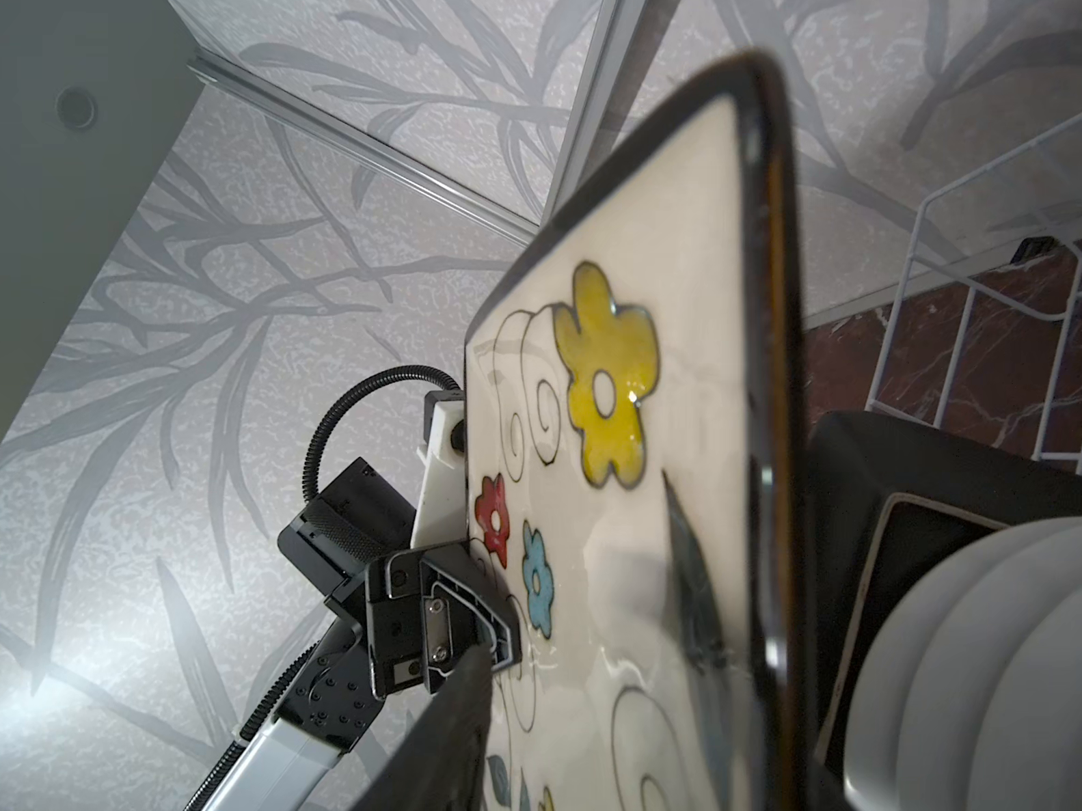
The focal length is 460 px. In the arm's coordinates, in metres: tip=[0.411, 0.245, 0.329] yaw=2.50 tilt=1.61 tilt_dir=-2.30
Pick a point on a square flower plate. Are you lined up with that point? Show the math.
Square flower plate: pixel (636, 368)
Going straight down, the gripper lands at: (626, 682)
Gap right in the image ≈ 0.055 m
Gap up in the image ≈ 0.008 m
Image right, in the arm's axes = (cos(yaw), sin(yaw)) = (cos(2.50), sin(2.50)) = (-0.801, 0.598)
Image up, in the arm's axes = (-sin(yaw), cos(yaw)) = (-0.598, -0.801)
Move = gap right × image right + gap up × image up = 0.055 × (-0.801, 0.598) + 0.008 × (-0.598, -0.801) = (-0.049, 0.026) m
Target = tip + move = (0.411, 0.245) + (-0.049, 0.026) = (0.362, 0.271) m
Distance to move = √((-0.049)² + 0.026²) = 0.055 m
Lined up (within 0.02 m)? 0.055 ≥ 0.02, so no
